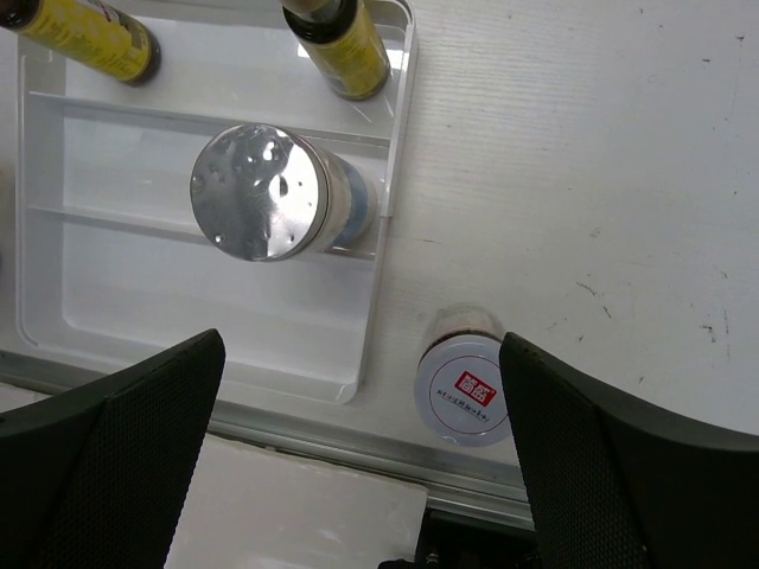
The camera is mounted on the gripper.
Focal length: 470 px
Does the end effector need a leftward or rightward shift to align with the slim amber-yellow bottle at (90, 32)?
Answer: left
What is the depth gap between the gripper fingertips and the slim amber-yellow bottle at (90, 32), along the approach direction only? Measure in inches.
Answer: around 8.3 inches
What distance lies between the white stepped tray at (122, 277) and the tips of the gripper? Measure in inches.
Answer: around 11.8 inches
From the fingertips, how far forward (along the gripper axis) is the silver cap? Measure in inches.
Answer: around 2.8 inches
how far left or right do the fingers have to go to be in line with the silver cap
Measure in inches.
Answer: 1.7 inches to the left
